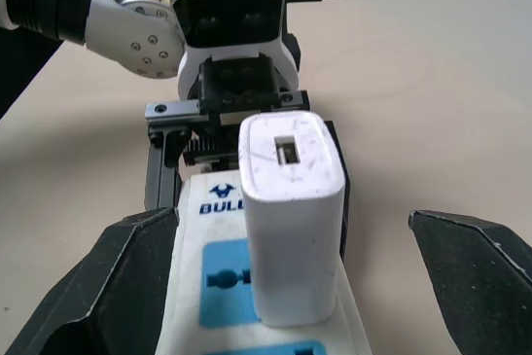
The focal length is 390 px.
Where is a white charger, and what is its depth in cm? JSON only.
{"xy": [290, 162], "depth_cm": 10.2}
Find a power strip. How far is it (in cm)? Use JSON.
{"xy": [212, 331], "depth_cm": 11.2}
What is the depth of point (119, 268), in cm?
6.5
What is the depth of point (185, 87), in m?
0.205
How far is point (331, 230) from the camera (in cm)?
9.8
